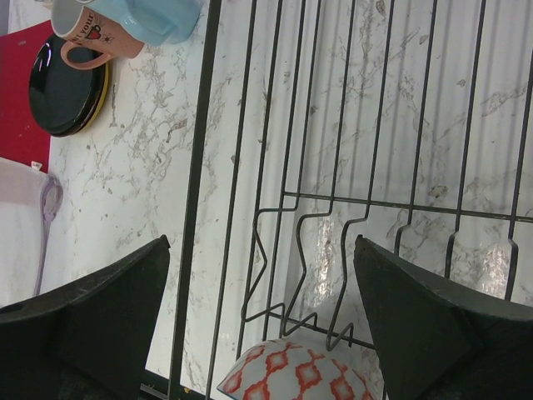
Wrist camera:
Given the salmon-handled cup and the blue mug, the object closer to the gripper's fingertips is the blue mug.
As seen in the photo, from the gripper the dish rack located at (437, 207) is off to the right.
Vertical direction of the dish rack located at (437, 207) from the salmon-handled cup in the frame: down
